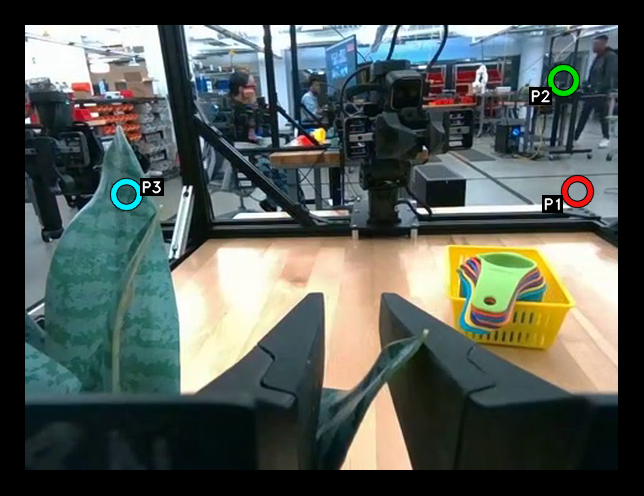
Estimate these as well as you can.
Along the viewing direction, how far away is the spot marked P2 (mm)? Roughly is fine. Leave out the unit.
4842

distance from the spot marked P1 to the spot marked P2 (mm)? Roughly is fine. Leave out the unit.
1937

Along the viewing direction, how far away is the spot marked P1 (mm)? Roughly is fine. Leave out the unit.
3735

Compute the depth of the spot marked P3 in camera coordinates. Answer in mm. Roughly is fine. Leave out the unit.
173

